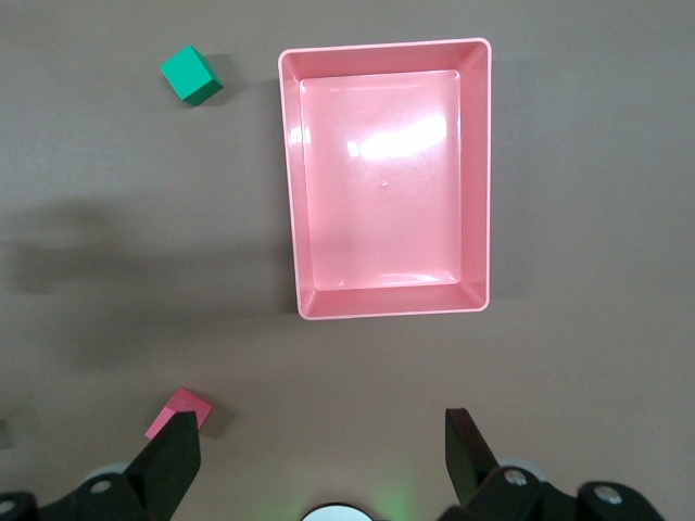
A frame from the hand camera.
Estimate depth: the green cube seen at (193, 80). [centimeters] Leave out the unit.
51.9
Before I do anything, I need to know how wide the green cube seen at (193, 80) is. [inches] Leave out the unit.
2.1
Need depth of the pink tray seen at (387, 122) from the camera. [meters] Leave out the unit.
0.575
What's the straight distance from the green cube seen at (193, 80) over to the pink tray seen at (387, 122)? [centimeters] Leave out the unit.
25.4
